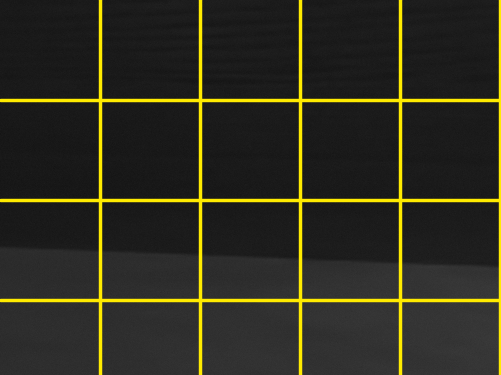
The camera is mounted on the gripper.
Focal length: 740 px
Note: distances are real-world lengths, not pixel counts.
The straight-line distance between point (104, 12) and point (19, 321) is 39.6 centimetres.
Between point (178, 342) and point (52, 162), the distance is 18.6 centimetres.
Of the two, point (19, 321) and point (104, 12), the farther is point (19, 321).
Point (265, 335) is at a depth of 64.3 centimetres.
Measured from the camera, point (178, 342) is 66.9 centimetres away.
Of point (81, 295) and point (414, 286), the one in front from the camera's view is point (414, 286).
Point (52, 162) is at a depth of 60.8 centimetres.
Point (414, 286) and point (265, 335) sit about 13.1 centimetres from each other.
